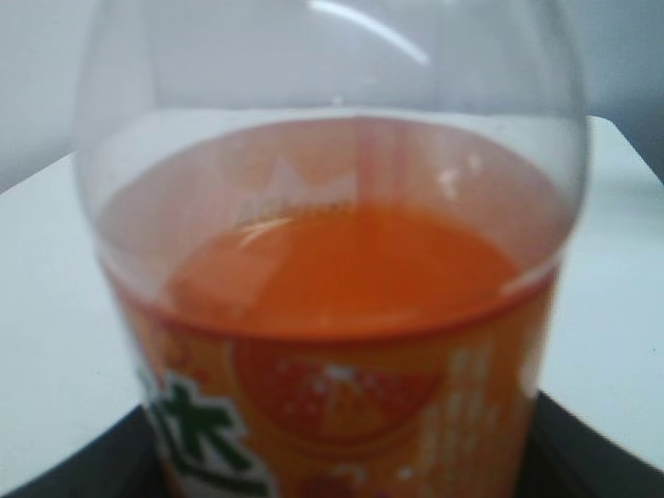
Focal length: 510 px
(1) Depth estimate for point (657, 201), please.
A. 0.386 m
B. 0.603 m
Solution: A.
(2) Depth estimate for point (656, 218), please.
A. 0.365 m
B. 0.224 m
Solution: A.
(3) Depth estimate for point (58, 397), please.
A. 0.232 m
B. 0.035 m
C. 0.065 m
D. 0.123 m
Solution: A.
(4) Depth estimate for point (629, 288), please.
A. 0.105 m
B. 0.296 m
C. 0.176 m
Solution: B.
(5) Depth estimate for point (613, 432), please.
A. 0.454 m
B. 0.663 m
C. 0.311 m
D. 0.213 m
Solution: D.
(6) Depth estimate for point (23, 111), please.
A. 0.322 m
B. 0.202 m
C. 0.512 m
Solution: C.
